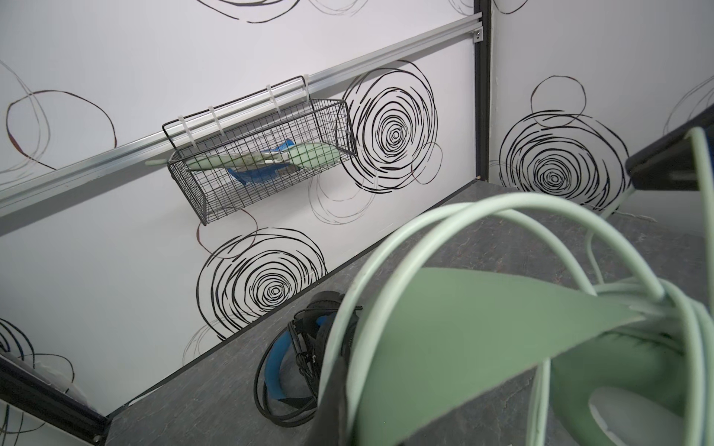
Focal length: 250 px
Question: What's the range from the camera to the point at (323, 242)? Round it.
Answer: It's about 68 centimeters away.

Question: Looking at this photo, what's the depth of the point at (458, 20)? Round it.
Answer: About 63 centimeters from the camera.

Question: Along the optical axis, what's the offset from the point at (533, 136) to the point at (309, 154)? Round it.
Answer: Approximately -30 centimeters.

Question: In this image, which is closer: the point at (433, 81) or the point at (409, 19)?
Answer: Pretty sure it's the point at (409, 19).

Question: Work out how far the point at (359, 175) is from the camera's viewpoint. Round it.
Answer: The camera is 67 centimeters from the point at (359, 175).

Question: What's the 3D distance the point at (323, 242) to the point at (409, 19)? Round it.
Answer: About 55 centimeters.

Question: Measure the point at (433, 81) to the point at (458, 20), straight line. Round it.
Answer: Around 14 centimeters.

